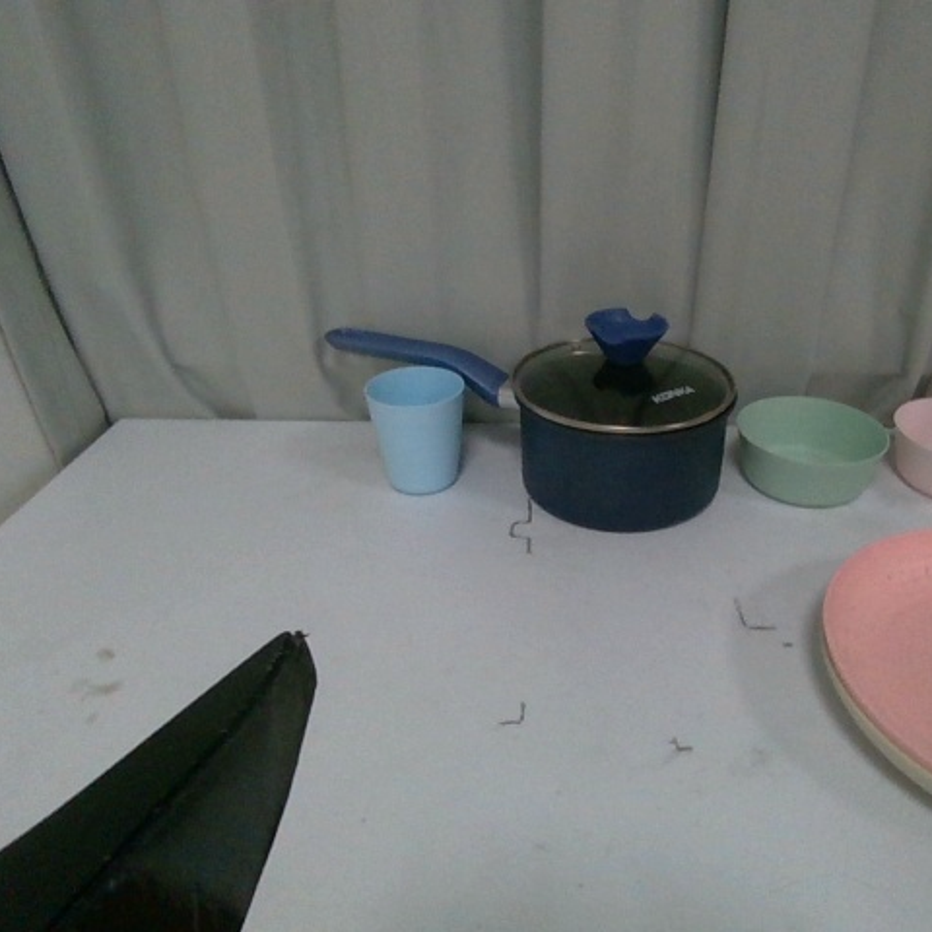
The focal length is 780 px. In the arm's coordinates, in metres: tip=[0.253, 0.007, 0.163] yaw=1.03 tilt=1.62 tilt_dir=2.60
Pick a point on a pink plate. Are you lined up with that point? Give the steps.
Pink plate: pixel (903, 602)
Where the gripper would land if lowered vertically: below the image
Gap right in the image ≈ 0.219 m
Gap up in the image ≈ 0.313 m
Image right, in the arm's axes = (cos(yaw), sin(yaw)) = (cos(1.03), sin(1.03)) = (0.515, 0.857)
Image up, in the arm's axes = (-sin(yaw), cos(yaw)) = (-0.857, 0.515)
Move = gap right * image right + gap up * image up = 0.219 * (0.515, 0.857) + 0.313 * (-0.857, 0.515) = (-0.155, 0.349) m
Goal = tip + move = (0.253, 0.007) + (-0.155, 0.349) = (0.098, 0.356) m
Length of the move = sqrt((-0.155)^2 + 0.349^2) = 0.382 m
Lined up (within 0.02 m)? 0.382 >= 0.02, so no
